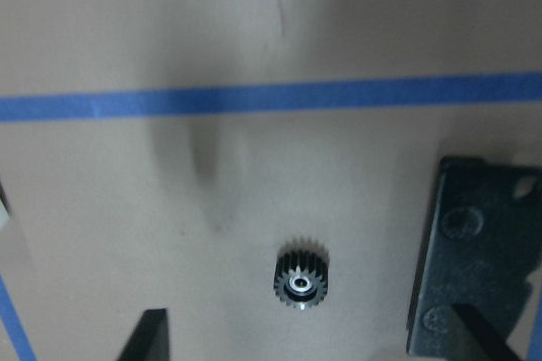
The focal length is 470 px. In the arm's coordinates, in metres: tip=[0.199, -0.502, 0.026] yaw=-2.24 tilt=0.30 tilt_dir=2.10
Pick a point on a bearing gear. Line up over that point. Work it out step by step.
Bearing gear: at (300, 284)
Spot straight below the gripper: (308, 271)
Offset right in the image ≈ -0.003 m
Offset up in the image ≈ -0.007 m
Image right, in the arm's axes = (cos(yaw), sin(yaw)) = (cos(-2.24), sin(-2.24)) = (-0.620, -0.784)
Image up, in the arm's axes = (-sin(yaw), cos(yaw)) = (0.784, -0.620)
Move = offset right × image right + offset up × image up = -0.003 × (-0.620, -0.784) + (-0.007) × (0.784, -0.620) = (-0.004, 0.007) m
New position = tip + move = (0.199, -0.502) + (-0.004, 0.007) = (0.195, -0.495) m
Distance to move = √((-0.004)² + 0.007²) = 0.008 m
Lined up before moving (within 0.02 m)? 0.008 < 0.02, so yes
